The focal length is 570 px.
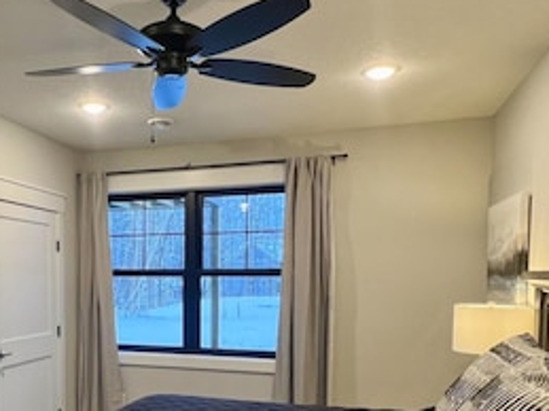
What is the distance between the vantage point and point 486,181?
443cm

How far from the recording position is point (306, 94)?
3.72 m

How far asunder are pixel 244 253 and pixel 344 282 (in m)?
0.86

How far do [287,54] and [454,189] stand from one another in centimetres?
195

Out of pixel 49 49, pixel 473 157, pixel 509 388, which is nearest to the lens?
pixel 509 388

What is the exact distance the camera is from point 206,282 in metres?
4.82

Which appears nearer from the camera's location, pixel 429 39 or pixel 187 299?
pixel 429 39

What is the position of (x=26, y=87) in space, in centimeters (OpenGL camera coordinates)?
(-146, 68, -325)

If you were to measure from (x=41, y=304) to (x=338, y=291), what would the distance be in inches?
90.7

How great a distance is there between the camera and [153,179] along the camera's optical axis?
480 centimetres

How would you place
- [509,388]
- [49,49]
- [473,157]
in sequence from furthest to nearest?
1. [473,157]
2. [49,49]
3. [509,388]

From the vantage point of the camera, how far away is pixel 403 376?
433 centimetres

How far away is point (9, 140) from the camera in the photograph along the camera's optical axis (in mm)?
3843

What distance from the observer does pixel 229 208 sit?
16.0ft

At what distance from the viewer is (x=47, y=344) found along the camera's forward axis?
164 inches

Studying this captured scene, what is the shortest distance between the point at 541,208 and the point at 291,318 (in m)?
1.87

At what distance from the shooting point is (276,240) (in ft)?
15.7

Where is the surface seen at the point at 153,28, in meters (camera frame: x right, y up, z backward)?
(-0.48, 0.65, -2.25)

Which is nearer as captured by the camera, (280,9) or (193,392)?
(280,9)

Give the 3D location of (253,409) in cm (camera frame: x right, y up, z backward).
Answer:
(-11, -102, -271)

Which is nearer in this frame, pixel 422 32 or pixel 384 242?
pixel 422 32

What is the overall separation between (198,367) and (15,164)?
2.18 meters

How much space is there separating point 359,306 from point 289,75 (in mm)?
2450
